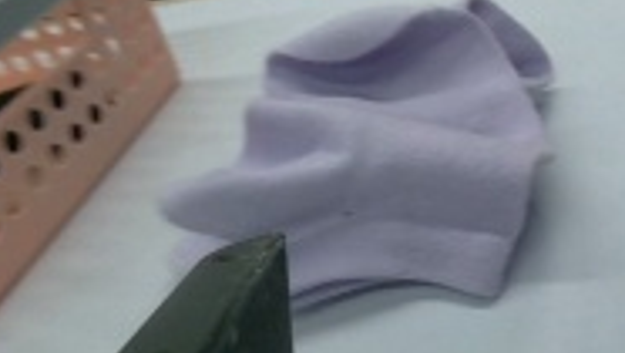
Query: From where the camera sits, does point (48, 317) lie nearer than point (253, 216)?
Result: No.
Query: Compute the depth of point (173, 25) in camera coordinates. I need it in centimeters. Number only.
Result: 47.1
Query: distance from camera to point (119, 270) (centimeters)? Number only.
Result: 26.8
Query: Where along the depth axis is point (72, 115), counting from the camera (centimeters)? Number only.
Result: 31.6
